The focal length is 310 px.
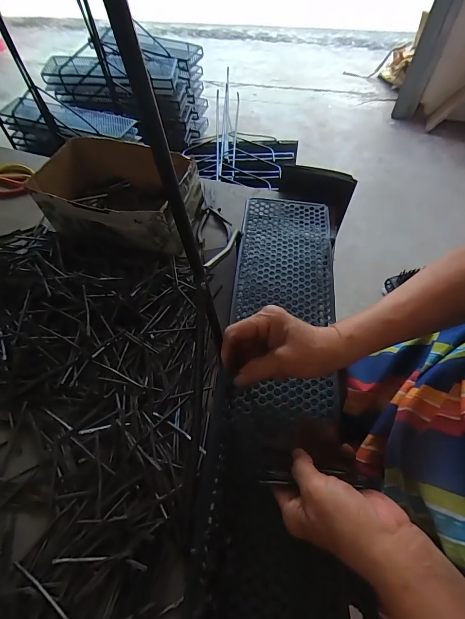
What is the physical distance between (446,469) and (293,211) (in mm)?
428

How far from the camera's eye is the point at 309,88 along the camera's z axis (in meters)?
2.337

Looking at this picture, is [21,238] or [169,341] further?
[21,238]

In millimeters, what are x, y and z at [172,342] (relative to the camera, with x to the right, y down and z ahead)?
(-96, 54, 503)

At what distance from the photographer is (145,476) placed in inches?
15.01

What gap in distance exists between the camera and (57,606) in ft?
1.086

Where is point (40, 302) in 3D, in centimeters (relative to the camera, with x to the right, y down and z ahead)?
(-30.5, -1.0, 49.6)

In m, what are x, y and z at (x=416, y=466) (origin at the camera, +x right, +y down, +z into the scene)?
(0.185, 0.159, 0.314)

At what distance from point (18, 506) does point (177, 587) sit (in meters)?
0.219

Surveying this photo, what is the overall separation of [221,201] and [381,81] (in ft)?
7.774

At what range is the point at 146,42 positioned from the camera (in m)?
1.667

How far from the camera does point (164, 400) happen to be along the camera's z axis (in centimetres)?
43.9

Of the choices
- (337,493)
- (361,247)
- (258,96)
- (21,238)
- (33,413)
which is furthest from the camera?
(258,96)

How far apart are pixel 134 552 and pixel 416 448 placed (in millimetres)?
319

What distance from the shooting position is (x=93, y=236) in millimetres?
603

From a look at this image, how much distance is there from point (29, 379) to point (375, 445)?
1.622 ft

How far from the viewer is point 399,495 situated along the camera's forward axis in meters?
0.339

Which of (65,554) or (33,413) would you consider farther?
(33,413)

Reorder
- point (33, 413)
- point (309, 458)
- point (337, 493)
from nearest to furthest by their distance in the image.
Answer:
point (337, 493), point (309, 458), point (33, 413)

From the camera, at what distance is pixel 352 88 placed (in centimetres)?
225.8

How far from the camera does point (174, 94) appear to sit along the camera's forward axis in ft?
4.934

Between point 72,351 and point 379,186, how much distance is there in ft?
5.352

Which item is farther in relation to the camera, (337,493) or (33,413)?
(33,413)
